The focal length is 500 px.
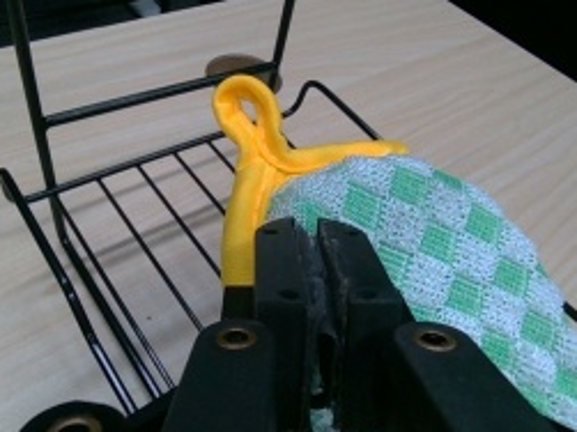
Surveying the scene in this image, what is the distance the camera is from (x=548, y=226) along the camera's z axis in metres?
0.29

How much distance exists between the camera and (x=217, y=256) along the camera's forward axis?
230mm

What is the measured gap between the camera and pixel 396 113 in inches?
13.04

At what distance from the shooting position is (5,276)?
0.20 metres

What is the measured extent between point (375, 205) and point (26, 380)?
0.14m

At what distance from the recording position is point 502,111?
0.36 meters

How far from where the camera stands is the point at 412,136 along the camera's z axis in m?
0.32

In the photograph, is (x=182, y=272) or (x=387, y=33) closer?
(x=182, y=272)

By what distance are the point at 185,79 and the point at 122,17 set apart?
1.21 meters

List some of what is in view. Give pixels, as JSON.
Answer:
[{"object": "rack", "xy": [111, 203]}]

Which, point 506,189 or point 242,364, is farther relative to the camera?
point 506,189

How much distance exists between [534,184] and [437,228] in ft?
0.69

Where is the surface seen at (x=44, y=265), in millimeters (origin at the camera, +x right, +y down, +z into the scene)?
(-104, 21, 206)

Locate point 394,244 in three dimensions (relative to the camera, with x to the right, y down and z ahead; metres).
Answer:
(0.027, 0.007, 0.128)

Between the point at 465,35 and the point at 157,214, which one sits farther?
the point at 465,35

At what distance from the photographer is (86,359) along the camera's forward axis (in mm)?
184

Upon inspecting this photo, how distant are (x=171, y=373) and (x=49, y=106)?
0.556ft

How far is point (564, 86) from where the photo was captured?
405 mm
